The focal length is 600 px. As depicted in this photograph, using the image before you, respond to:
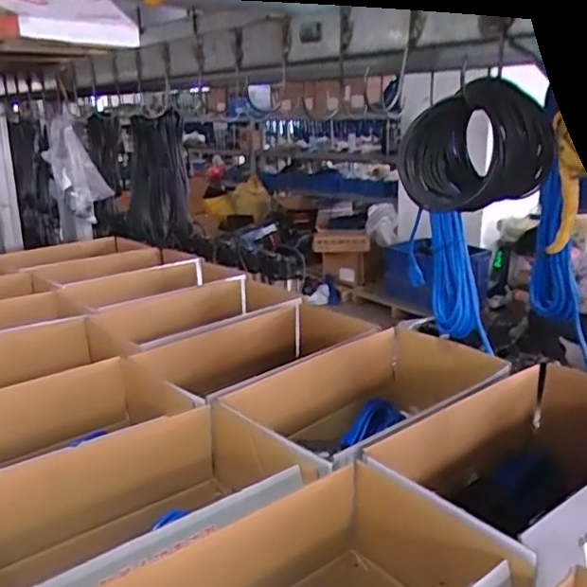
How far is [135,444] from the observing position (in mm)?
763

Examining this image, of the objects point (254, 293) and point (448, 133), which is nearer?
point (448, 133)

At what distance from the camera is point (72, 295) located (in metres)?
1.315

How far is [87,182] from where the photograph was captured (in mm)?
1191

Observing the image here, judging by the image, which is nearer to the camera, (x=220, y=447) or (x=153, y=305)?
(x=220, y=447)

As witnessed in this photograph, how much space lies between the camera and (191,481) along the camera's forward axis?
0.816 meters

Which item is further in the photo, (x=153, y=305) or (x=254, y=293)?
(x=254, y=293)

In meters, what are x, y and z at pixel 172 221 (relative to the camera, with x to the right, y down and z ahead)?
(-0.319, -0.191, 1.594)

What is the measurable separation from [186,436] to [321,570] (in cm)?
24.4

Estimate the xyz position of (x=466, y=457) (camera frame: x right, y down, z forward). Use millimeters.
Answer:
(241, 229, 842)

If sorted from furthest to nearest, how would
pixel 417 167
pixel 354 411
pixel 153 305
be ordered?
1. pixel 153 305
2. pixel 354 411
3. pixel 417 167

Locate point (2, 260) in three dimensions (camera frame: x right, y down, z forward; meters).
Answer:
(-0.761, -0.085, 1.579)

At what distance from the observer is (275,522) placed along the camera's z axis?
0.605m

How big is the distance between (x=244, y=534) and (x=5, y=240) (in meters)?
1.824

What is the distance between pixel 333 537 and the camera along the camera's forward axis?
0.661 meters

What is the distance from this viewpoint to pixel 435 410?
778 millimetres

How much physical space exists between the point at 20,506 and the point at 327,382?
0.474 metres

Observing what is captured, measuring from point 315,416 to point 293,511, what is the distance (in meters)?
0.380

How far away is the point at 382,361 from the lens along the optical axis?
101.2 centimetres

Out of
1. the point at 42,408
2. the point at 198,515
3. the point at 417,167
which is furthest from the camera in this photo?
the point at 42,408

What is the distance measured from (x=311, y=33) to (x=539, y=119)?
293 millimetres

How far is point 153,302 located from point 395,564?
2.587 feet

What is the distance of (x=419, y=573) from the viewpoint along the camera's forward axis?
0.621 meters
